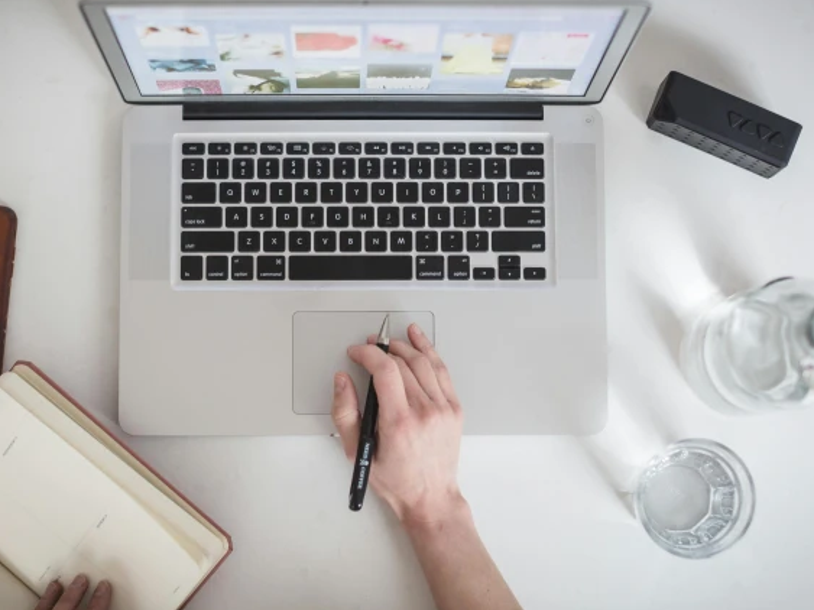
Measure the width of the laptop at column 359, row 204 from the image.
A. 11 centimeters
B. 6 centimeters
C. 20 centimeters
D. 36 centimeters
D. 36 centimeters
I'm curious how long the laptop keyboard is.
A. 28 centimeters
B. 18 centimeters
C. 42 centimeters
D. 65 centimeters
A. 28 centimeters
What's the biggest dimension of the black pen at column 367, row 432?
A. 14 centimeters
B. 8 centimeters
A. 14 centimeters
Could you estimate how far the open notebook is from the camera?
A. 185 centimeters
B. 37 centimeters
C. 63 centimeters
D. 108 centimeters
C. 63 centimeters
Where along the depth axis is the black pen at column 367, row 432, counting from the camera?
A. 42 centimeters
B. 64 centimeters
B. 64 centimeters
